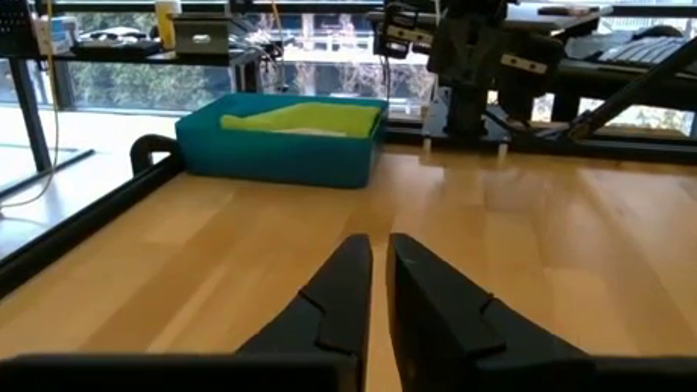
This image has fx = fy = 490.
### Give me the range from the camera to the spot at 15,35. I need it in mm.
2179mm

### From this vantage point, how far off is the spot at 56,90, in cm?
351.1cm

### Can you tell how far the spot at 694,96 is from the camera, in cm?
81.9cm

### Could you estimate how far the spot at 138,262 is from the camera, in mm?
441mm

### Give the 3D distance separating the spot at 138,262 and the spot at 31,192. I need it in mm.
2828mm

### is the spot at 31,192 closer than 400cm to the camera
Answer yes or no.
Yes

